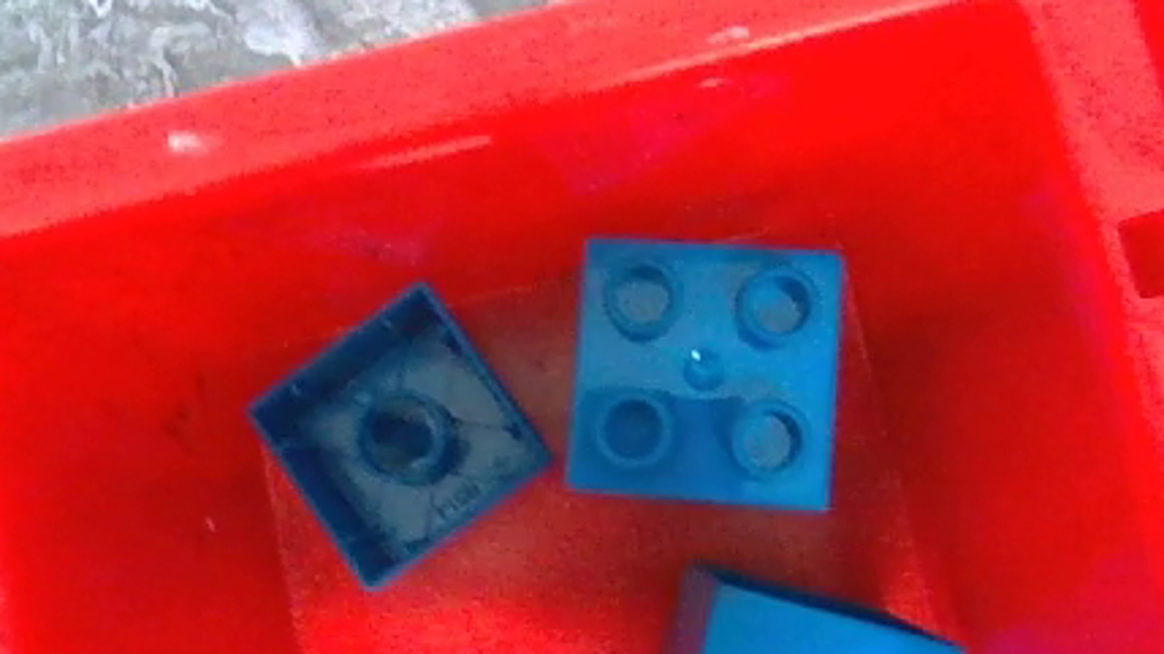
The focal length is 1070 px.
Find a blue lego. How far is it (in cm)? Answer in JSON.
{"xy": [709, 343], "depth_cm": 12.9}
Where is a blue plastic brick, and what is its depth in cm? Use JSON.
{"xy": [400, 438], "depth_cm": 15.5}
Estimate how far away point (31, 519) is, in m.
0.103
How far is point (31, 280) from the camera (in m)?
0.106
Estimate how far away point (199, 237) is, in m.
0.107
